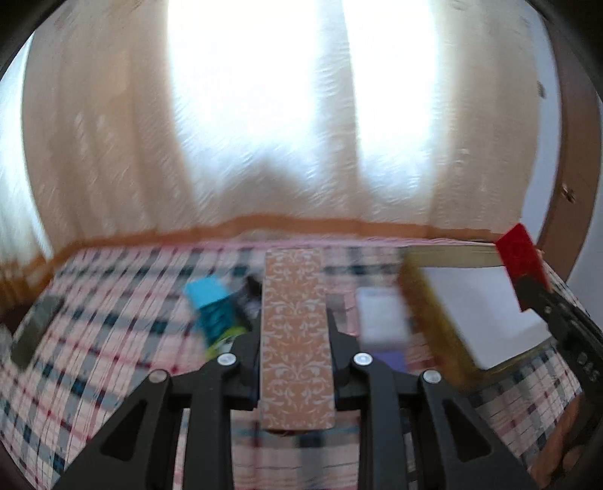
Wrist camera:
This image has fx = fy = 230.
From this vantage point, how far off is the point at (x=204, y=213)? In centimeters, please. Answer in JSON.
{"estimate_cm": 35.5}
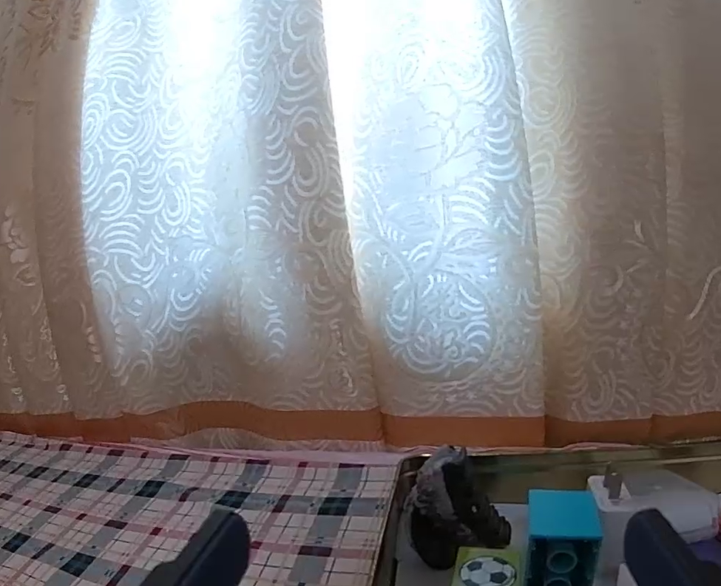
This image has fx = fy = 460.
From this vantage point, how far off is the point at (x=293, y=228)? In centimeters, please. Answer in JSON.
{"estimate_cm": 35.9}
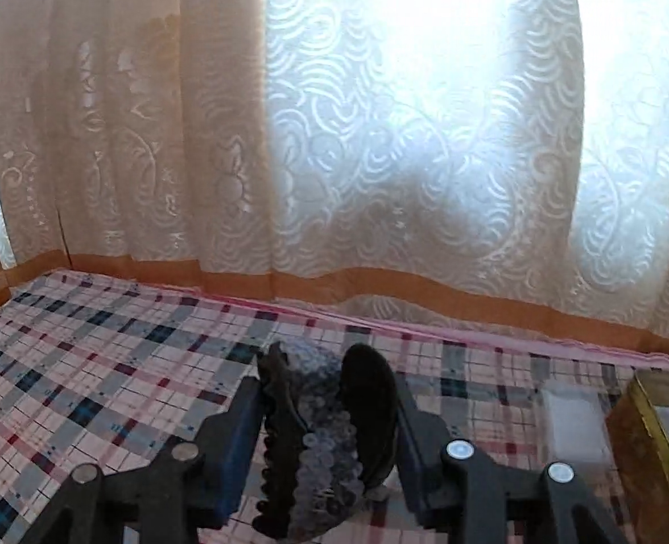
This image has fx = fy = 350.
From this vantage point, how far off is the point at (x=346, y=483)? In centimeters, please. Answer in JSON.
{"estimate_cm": 8.5}
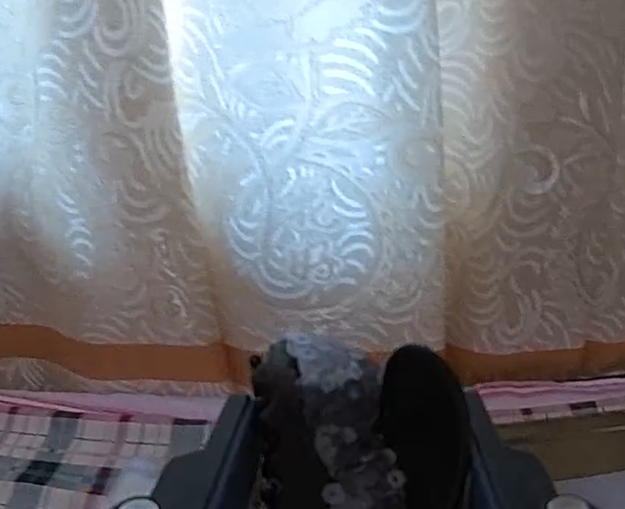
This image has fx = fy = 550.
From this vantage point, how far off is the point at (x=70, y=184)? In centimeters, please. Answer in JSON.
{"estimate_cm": 30.2}
